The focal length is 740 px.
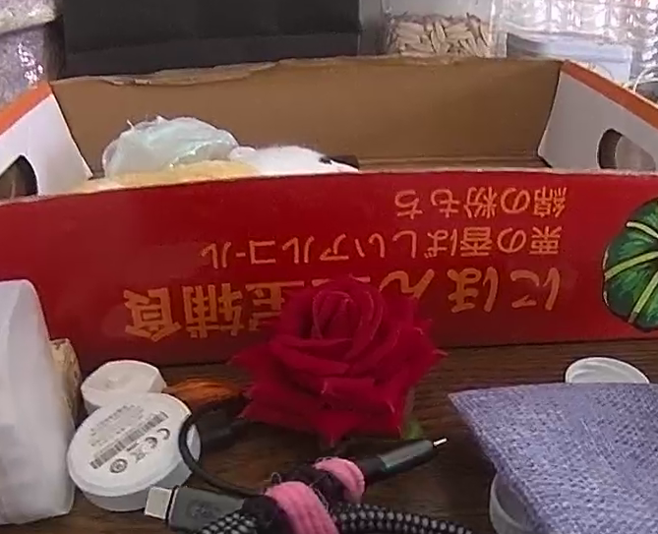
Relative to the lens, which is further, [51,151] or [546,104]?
[546,104]

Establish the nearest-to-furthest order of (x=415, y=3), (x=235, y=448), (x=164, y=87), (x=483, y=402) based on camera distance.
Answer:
1. (x=483, y=402)
2. (x=235, y=448)
3. (x=164, y=87)
4. (x=415, y=3)

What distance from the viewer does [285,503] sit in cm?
16.8

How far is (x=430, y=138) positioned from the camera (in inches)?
18.12

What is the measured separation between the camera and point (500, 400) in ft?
0.65

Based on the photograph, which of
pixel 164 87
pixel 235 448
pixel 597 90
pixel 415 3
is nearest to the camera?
pixel 235 448

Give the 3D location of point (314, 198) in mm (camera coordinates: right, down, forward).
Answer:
(-5, -22, 233)

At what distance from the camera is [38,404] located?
0.19 metres

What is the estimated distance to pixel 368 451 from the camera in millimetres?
195

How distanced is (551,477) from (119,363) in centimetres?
15.3

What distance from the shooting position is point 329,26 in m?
0.60

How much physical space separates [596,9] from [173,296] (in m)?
0.58

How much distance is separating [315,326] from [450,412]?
0.06m

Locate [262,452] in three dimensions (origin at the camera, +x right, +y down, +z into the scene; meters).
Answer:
(-0.021, 0.056, 0.218)

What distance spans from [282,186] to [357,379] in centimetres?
6.7

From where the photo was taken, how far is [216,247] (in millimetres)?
238

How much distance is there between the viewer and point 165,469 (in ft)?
0.64

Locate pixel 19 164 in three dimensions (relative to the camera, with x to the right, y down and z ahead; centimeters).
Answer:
(-15.9, -5.7, 35.5)

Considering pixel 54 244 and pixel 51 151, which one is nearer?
pixel 54 244

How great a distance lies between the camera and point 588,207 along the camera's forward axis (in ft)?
0.79

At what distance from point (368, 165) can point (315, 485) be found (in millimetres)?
314

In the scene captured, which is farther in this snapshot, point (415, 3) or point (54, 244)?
point (415, 3)
